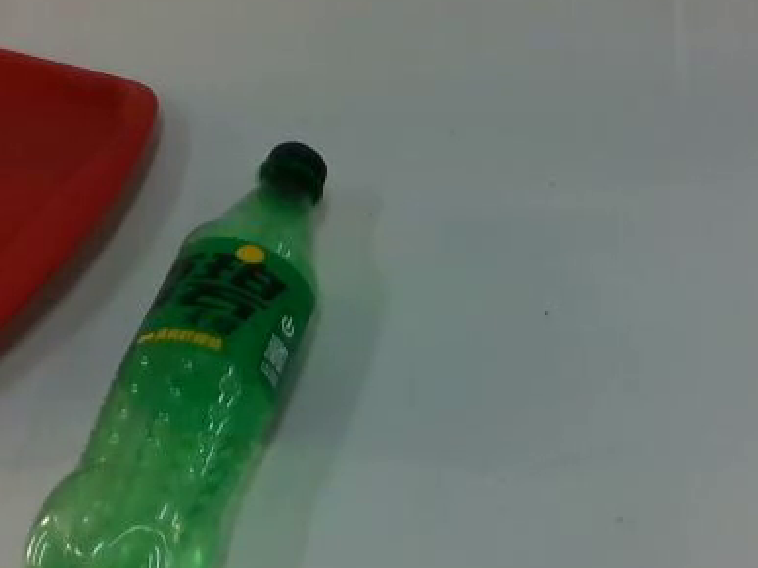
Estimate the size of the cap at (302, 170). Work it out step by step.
Actual size ≈ 2.7 cm
Edges: (269, 156), (323, 179)
Size in the image = √((323 − 269)² + (179 − 156)²) = 59 px
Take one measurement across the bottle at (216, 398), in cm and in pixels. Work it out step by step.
Actual size ≈ 6.1 cm
Edges: (126, 353), (269, 425)
Size in the image = √((269 − 126)² + (425 − 353)²) = 160 px
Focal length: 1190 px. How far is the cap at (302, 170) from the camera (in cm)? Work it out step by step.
Depth = focal length × actual size / size in the image = 1190 × 2.7 / 59 = 54.5 cm
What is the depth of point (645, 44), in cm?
66.1
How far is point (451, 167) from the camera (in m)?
0.599
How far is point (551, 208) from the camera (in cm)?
57.5
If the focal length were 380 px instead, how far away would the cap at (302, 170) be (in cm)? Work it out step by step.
Depth = focal length × actual size / size in the image = 380 × 2.7 / 59 = 17.4 cm
